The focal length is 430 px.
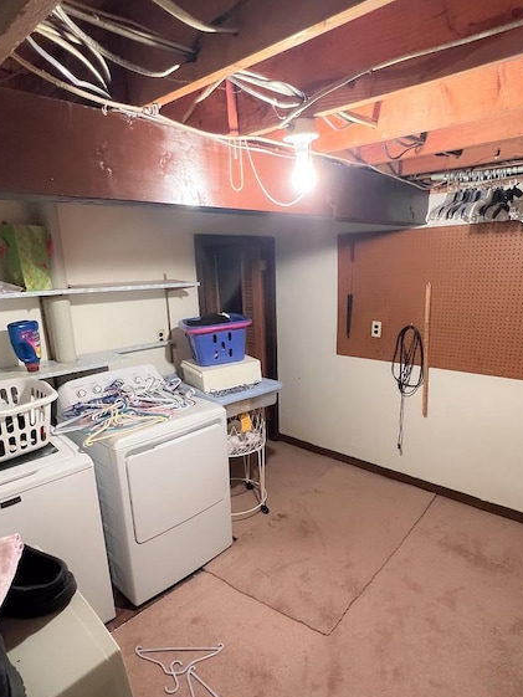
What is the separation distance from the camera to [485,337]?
111 inches

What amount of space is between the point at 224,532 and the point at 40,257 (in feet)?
6.22

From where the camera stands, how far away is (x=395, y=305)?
126 inches

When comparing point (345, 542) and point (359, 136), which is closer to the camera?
point (359, 136)

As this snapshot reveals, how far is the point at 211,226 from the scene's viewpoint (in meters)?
3.37

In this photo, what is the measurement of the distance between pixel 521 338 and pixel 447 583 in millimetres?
1545

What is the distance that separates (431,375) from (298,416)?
1347 mm

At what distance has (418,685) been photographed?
1720 millimetres

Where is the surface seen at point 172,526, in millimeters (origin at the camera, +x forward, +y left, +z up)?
(2237, 488, -979)

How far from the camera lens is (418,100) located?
4.86 feet

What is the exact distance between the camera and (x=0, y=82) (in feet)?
4.18

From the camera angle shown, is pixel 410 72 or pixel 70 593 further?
pixel 410 72

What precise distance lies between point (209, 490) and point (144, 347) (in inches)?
43.0

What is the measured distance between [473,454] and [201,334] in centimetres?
206

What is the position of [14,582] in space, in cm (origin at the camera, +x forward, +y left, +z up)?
(101, 62, -59)

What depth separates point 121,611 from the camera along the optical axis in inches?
85.5

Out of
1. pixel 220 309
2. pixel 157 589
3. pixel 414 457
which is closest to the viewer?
pixel 157 589

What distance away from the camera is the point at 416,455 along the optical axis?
323cm

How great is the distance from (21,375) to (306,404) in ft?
7.85

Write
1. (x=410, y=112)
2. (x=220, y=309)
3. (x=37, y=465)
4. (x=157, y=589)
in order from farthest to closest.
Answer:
(x=220, y=309), (x=157, y=589), (x=37, y=465), (x=410, y=112)

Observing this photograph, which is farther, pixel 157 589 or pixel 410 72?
pixel 157 589

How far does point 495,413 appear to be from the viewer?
9.28ft

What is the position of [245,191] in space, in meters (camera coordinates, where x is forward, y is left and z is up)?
(1.77, 0.06, 0.61)
